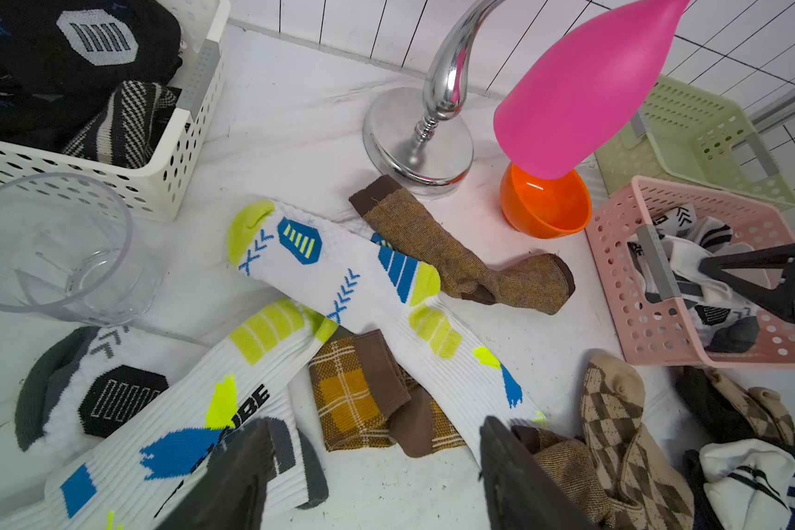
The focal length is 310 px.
1. Give the depth of the fuzzy black sock at pixel x=77, y=34 relative to the camera.
(A) 128 millimetres (B) 258 millimetres (C) 64 millimetres
(B) 258 millimetres
2. what's the forward distance to the brown sock at pixel x=536, y=283 from the fingertips along the gripper's axis
(A) 482 millimetres (B) 229 millimetres (C) 109 millimetres
(B) 229 millimetres
3. Along the gripper's pointing direction, would the white printed sock at pixel x=362, y=283 lie beyond a 370 millimetres advance?
(A) Yes (B) No
(B) No
4. Looking at this photo, what's the depth of the white basket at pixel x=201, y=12?
(A) 205 millimetres (B) 318 millimetres
(B) 318 millimetres
5. The fuzzy black sock at pixel x=77, y=34 — left of the gripper or not?
(A) No (B) Yes
(B) Yes
